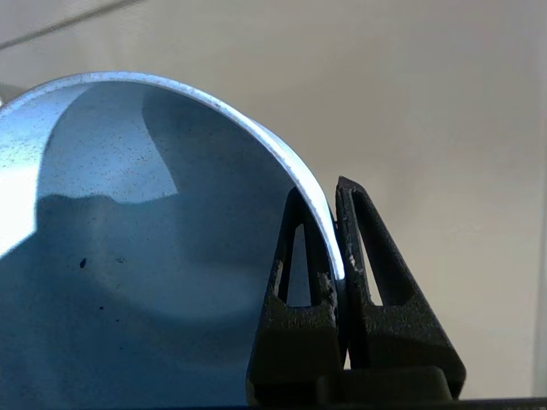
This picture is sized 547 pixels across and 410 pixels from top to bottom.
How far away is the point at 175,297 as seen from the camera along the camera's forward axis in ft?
0.564

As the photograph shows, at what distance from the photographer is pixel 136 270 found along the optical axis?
17.3 cm

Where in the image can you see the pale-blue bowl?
(107, 257)

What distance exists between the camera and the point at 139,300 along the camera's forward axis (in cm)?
17.4

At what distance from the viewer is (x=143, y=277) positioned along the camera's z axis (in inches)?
6.82
